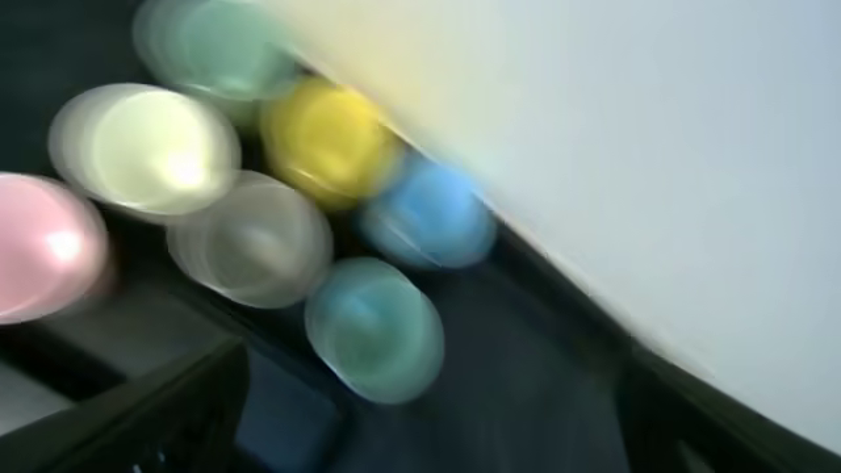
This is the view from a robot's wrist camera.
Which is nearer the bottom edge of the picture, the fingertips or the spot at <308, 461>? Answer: the spot at <308, 461>
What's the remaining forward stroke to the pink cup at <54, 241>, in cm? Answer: about 11.5 cm
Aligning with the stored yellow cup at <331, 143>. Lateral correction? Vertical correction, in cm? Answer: left by 6.9 cm / up by 0.1 cm
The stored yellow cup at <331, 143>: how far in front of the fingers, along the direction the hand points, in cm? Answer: about 21.7 cm
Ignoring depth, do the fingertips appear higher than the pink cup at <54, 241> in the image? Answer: no
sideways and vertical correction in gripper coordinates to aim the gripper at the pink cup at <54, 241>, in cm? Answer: left by 19.5 cm / down by 2.6 cm
